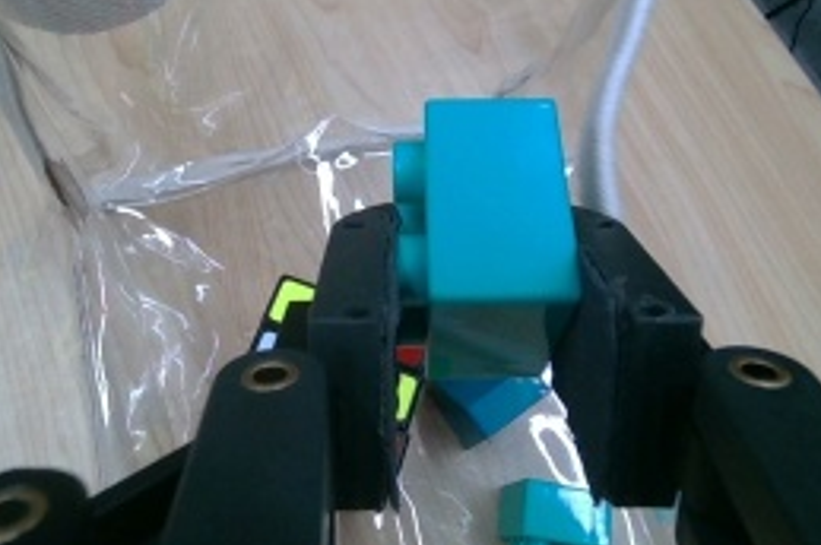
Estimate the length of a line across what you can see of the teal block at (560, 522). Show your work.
True size ≈ 3.8 cm
Edges: (501, 512), (610, 531)
Size in pixels = √((610 − 501)² + (531 − 512)²) = 111 px
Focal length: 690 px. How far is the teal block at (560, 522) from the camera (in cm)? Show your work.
Distance from the camera = focal length × true size / size in pixels = 690 × 3.8 / 111 = 23.6 cm
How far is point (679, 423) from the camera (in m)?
0.08
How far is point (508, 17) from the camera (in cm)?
37.1
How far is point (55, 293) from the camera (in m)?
0.27
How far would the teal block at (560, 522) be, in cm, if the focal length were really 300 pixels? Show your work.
Distance from the camera = focal length × true size / size in pixels = 300 × 3.8 / 111 = 10.3 cm
